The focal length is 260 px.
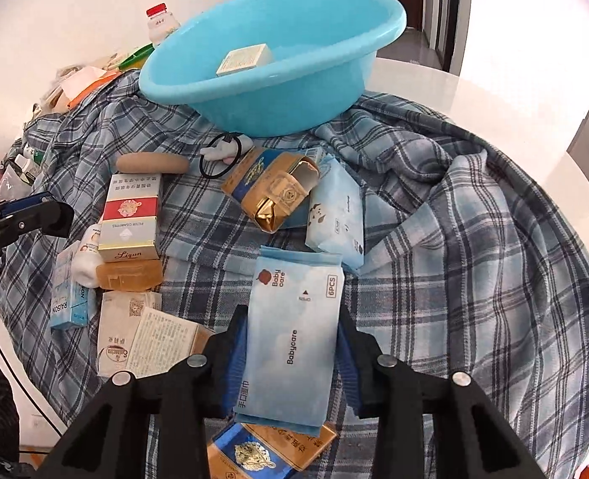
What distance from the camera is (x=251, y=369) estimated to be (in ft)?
0.318

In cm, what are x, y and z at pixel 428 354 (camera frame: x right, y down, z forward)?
(9.2, 7.8, 14.8)

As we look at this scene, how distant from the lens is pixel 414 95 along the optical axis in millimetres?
308

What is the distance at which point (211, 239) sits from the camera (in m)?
0.211

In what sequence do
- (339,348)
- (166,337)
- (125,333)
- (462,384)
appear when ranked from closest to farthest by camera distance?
(462,384)
(339,348)
(166,337)
(125,333)

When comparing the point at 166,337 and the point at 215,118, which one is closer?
the point at 166,337

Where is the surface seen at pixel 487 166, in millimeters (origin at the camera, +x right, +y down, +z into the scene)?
(182, -69, 187)

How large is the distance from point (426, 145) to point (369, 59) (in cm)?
10.2

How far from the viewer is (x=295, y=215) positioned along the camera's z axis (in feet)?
0.600

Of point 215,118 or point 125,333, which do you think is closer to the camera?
point 125,333

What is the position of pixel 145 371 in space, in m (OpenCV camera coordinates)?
(-0.085, 0.075, 0.116)

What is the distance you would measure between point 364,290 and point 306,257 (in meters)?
0.080

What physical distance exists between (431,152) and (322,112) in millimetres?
113

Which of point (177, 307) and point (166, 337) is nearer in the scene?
point (166, 337)

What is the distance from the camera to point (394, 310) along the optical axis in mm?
167

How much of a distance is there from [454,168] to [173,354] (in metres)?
0.231

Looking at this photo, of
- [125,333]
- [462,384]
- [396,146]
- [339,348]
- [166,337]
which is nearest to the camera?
[462,384]

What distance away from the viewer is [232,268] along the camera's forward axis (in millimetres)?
194

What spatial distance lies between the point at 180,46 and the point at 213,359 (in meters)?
0.370

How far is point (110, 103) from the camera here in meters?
0.297

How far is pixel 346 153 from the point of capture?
23.2cm

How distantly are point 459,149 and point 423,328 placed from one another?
0.172 metres

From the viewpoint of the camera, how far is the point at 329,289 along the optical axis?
10.8 centimetres
